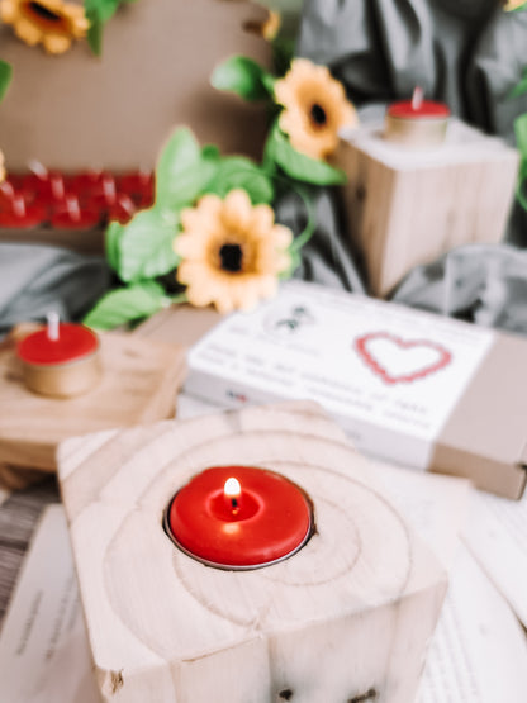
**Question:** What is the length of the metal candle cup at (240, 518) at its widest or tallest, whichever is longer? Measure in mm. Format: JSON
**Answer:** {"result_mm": 44}

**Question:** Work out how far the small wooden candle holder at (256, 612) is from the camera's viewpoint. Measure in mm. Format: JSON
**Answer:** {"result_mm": 280}

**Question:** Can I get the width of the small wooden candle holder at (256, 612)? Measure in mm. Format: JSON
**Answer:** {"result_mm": 91}

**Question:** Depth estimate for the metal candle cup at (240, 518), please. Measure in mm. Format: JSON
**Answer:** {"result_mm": 296}

